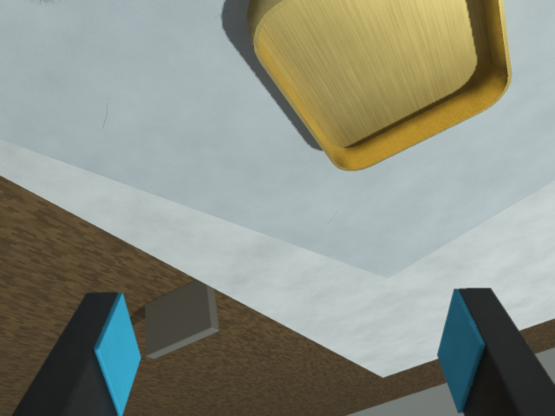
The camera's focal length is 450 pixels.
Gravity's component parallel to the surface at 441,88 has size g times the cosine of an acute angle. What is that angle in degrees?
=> 90
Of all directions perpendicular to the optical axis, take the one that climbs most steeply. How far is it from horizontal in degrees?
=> 53
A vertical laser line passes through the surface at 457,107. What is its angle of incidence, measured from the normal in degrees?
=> 90
